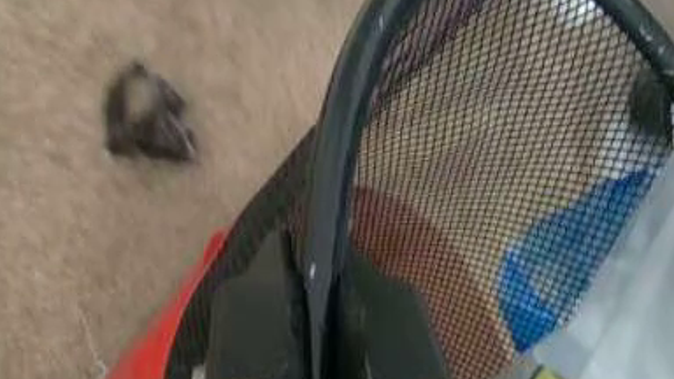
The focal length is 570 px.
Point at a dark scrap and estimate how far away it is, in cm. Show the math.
Pixel: (144, 107)
Edge pixels: (104, 111), (183, 111)
Apparent size = 183 - 104 = 79 px
Physical size ≈ 5.9 cm
Depth = focal length * physical size / apparent size = 570 * 5.9 / 79 = 42.6 cm
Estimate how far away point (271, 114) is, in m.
0.470
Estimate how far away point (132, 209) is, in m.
0.399
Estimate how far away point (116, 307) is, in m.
0.383
